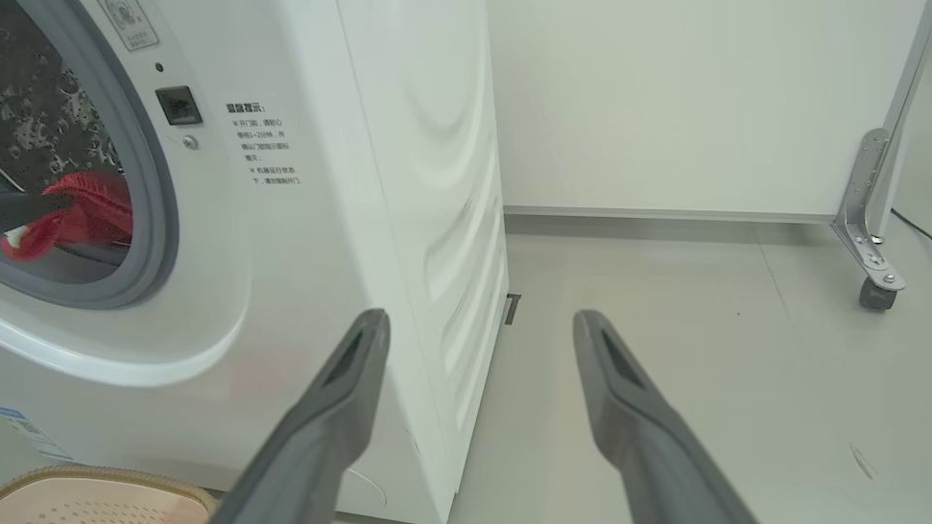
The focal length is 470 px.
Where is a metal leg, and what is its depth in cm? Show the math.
Position in the image: (849, 225)
Endpoints: (858, 152), (874, 308)
Apparent span = sqrt((874 - 858)**2 + (308 - 152)**2) = 157 px
Physical span ~ 24.2 cm
Depth = focal length * physical span / apparent span = 470 * 24.2 / 157 = 72.4 cm
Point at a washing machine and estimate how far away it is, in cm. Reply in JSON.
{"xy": [248, 71], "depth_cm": 22.1}
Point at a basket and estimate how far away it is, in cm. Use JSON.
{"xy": [73, 517], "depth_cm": 47.5}
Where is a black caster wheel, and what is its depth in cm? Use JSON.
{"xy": [874, 297], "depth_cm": 68.0}
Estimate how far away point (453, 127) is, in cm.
45.0
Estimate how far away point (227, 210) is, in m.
0.296
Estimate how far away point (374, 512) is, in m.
0.483
